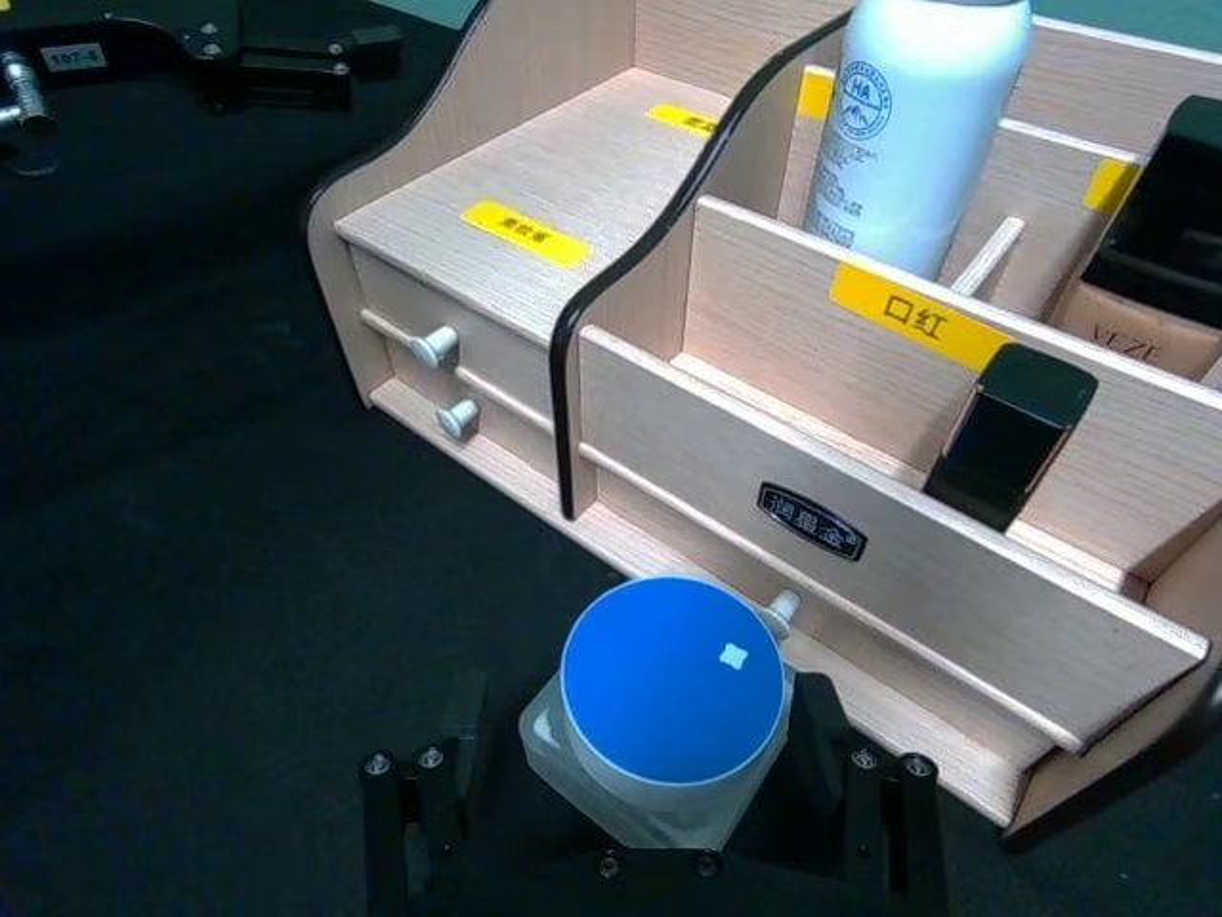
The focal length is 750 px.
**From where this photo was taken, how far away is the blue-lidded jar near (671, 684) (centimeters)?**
17.7 cm

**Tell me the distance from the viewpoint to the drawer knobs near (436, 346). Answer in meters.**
0.250 m

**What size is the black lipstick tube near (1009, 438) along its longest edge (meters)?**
0.037 m

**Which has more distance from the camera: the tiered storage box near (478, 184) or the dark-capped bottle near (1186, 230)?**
the tiered storage box

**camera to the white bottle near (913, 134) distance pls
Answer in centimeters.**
18.6 cm

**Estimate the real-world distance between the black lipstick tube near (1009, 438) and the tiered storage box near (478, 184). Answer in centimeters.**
20.3 cm

